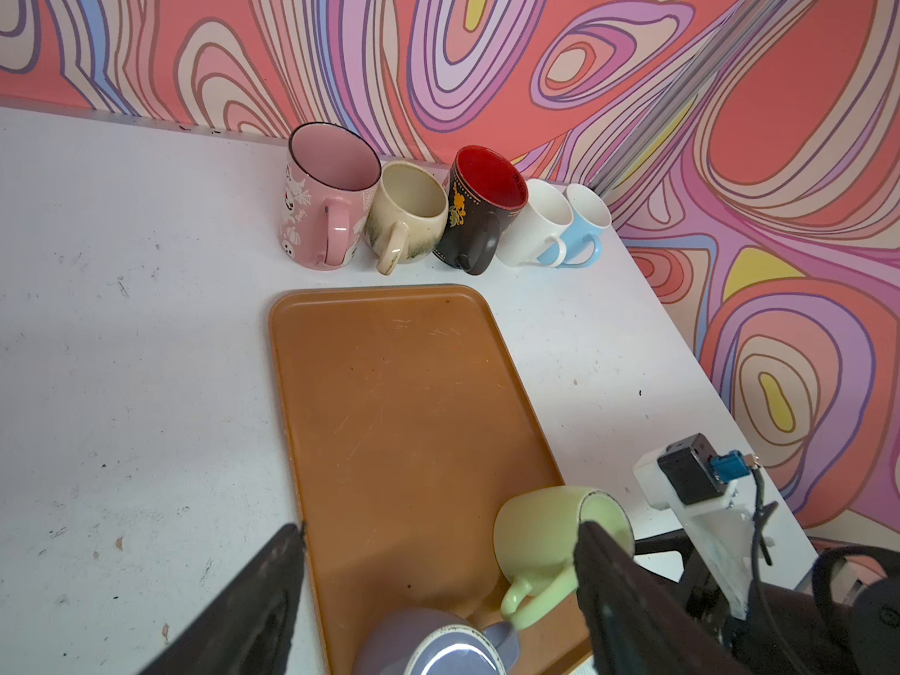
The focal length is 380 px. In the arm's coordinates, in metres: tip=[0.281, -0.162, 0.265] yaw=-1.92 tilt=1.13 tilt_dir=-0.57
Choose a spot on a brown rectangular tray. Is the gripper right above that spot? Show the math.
Brown rectangular tray: at (415, 439)
Where the gripper would land: (294, 599)
Error right in the image ≈ 0.090 m
Error up in the image ≈ 0.125 m
Image right, in the arm's axes = (cos(yaw), sin(yaw)) = (cos(-1.92), sin(-1.92)) = (-0.342, -0.940)
Image up, in the arm's axes = (-sin(yaw), cos(yaw)) = (0.940, -0.342)
Move = error right * image right + error up * image up = 0.090 * (-0.342, -0.940) + 0.125 * (0.940, -0.342) = (0.087, -0.127) m
Target = tip + move = (0.281, -0.162) + (0.087, -0.127) = (0.368, -0.289) m
Distance to move = sqrt(0.087^2 + (-0.127)^2) = 0.154 m
Lined up (within 0.02 m)? 0.154 >= 0.02, so no
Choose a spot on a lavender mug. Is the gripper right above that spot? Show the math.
Lavender mug: at (423, 640)
Where the gripper would land: (294, 599)
Error right in the image ≈ 0.068 m
Error up in the image ≈ -0.022 m
Image right, in the arm's axes = (cos(yaw), sin(yaw)) = (cos(-1.92), sin(-1.92)) = (-0.342, -0.940)
Image up, in the arm's axes = (-sin(yaw), cos(yaw)) = (0.940, -0.342)
Move = error right * image right + error up * image up = 0.068 * (-0.342, -0.940) + (-0.022) * (0.940, -0.342) = (-0.044, -0.056) m
Target = tip + move = (0.281, -0.162) + (-0.044, -0.056) = (0.237, -0.218) m
Distance to move = sqrt((-0.044)^2 + (-0.056)^2) = 0.071 m
Lined up (within 0.02 m)? 0.071 >= 0.02, so no
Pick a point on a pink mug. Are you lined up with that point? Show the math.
Pink mug: at (333, 165)
Where the gripper would land: (294, 599)
Error right in the image ≈ -0.048 m, ignoring height (the point only appears right of the landing spot because of the viewpoint)
Error up in the image ≈ 0.353 m
Image right, in the arm's axes = (cos(yaw), sin(yaw)) = (cos(-1.92), sin(-1.92)) = (-0.342, -0.940)
Image up, in the arm's axes = (-sin(yaw), cos(yaw)) = (0.940, -0.342)
Move = error right * image right + error up * image up = -0.048 * (-0.342, -0.940) + 0.353 * (0.940, -0.342) = (0.348, -0.076) m
Target = tip + move = (0.281, -0.162) + (0.348, -0.076) = (0.629, -0.238) m
Distance to move = sqrt(0.348^2 + (-0.076)^2) = 0.356 m
Lined up (within 0.02 m)? 0.356 >= 0.02, so no
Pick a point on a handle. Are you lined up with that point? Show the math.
Handle: at (397, 240)
Where the gripper would land: (294, 599)
Error right in the image ≈ 0.031 m
Error up in the image ≈ 0.291 m
Image right, in the arm's axes = (cos(yaw), sin(yaw)) = (cos(-1.92), sin(-1.92)) = (-0.342, -0.940)
Image up, in the arm's axes = (-sin(yaw), cos(yaw)) = (0.940, -0.342)
Move = error right * image right + error up * image up = 0.031 * (-0.342, -0.940) + 0.291 * (0.940, -0.342) = (0.263, -0.129) m
Target = tip + move = (0.281, -0.162) + (0.263, -0.129) = (0.544, -0.291) m
Distance to move = sqrt(0.263^2 + (-0.129)^2) = 0.293 m
Lined up (within 0.02 m)? 0.293 >= 0.02, so no
